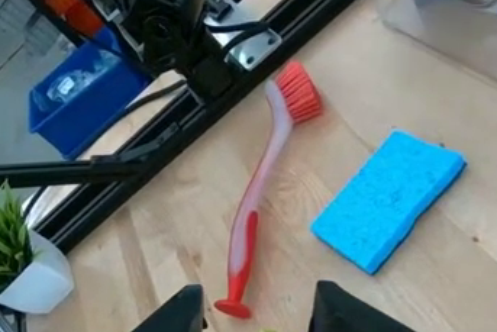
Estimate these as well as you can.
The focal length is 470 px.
Input: Would 'it's to the right of the blue sponge near (x=365, y=223)' be a correct hint for locating the brush handle near (x=242, y=242) in this photo?
Output: no
Input: Compared with the red brush near (x=294, y=100), does the brush handle near (x=242, y=242) have more room between it and the photo's bottom edge?
Output: no
Input: When the brush handle near (x=242, y=242) is pulled away from the blue sponge near (x=365, y=223), which side of the brush handle near (x=242, y=242) goes first, right or left?
Output: left
